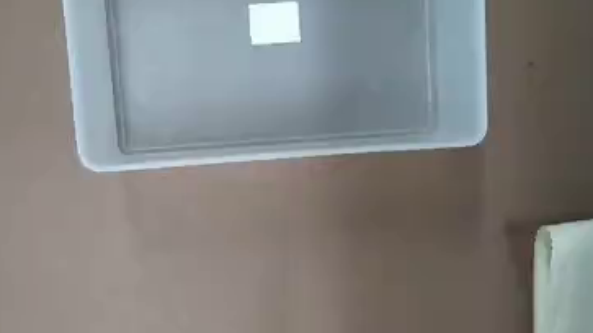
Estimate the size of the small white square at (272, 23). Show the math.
Actual size: about 4.4 cm
Edge pixels: (251, 25), (298, 21)
Size in pixels = sqrt((298 - 251)^2 + (25 - 21)^2) = 47 px
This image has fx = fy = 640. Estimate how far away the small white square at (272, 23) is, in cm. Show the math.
Depth = focal length * actual size / size in pixels = 640 * 4.4 / 47 = 59.9 cm
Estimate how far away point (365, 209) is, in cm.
60.4
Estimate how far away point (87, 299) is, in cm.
61.6
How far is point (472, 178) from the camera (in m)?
0.600
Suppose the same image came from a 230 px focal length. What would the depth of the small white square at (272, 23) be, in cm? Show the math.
Depth = focal length * actual size / size in pixels = 230 * 4.4 / 47 = 21.5 cm
